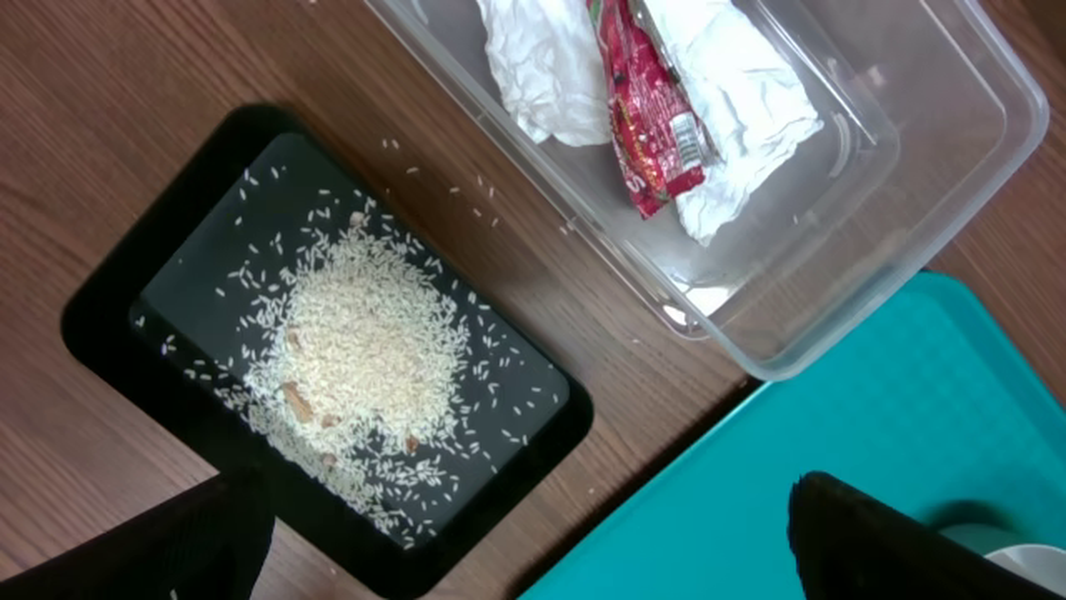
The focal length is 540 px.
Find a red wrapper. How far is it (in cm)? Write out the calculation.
Location: (660, 147)
Edge pixels: (611, 110), (682, 96)
Apparent span = √((682 - 611)² + (110 - 96)²) = 72 px
Physical span ≈ 4.2 cm
Distance from the camera = focal length × physical span / apparent span = 540 × 4.2 / 72 = 31.5 cm
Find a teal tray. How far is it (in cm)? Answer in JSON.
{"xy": [920, 414], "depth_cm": 38.3}
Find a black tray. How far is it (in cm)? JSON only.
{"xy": [260, 174], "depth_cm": 33.1}
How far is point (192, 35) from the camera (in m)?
0.321
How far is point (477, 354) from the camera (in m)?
0.355
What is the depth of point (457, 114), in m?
0.336
